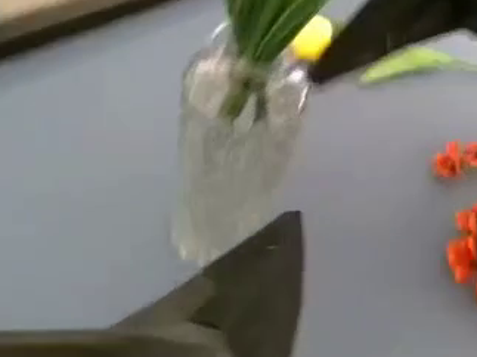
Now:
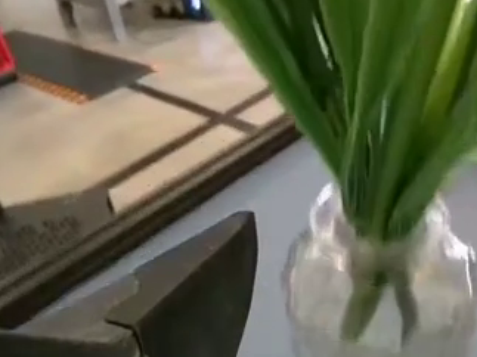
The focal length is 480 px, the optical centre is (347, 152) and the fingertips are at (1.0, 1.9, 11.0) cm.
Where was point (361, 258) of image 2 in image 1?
[236, 71]
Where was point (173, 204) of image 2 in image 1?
[63, 25]
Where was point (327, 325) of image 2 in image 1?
[206, 108]
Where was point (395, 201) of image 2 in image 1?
[263, 37]
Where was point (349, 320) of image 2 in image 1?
[222, 108]
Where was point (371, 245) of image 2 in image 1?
[245, 64]
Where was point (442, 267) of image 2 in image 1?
[286, 86]
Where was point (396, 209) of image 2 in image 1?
[262, 43]
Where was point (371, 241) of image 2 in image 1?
[245, 61]
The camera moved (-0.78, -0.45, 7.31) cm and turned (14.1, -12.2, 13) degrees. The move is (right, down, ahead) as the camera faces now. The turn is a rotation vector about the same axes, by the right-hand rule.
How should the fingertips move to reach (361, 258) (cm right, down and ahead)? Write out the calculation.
Same point in image 1: (236, 71)
Lens distortion: small
With the camera's turn undone = (236, 71) rotated by (-14.1, 12.2, -13) degrees = (339, 205)
Disparity in y = 205 - 258 = -53 px
Pixels from centre = 205 - 152 = 53 px
Depth = (focal length * move down - pixels from centre * move ahead) / disparity = (480 * (-0.45) - 53 * 7.31) / (-53) = (-216 - 387.43) / (-53) = -603.43 / (-53) = 11.4 cm
Right of the camera = (x - centre x) * depth / focal length = (361 - 347) * 11.4 / 480 = 0.3 cm
Down from the camera = (y - centre y) * depth / focal length = (258 - 152) * 11.4 / 480 = 2.5 cm
Offset = (right, down, depth) - fingertips = (0.3, 2.5, 11.4) - (1.0, 1.9, 11.0) = (-0.7, 0.6, 0.4) cm
If I closed now, would that point be between the fingertips? yes
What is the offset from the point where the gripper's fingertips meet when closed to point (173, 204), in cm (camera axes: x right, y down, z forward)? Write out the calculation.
Same point in image 1: (63, 25)
Lens distortion: too large to triangulate
Depth ~ 33.5 cm
Right of the camera = (x - centre x) * depth / focal length = (173 - 347) * 33.5 / 480 = -12.1 cm
Down from the camera = (y - centre y) * depth / focal length = (204 - 152) * 33.5 / 480 = 3.6 cm
Offset = (right, down, depth) - fingertips = (-12.1, 3.6, 33.5) - (1.0, 1.9, 11.0) = (-13.1, 1.7, 22.5) cm
If I closed now, would that point be between the fingertips? no
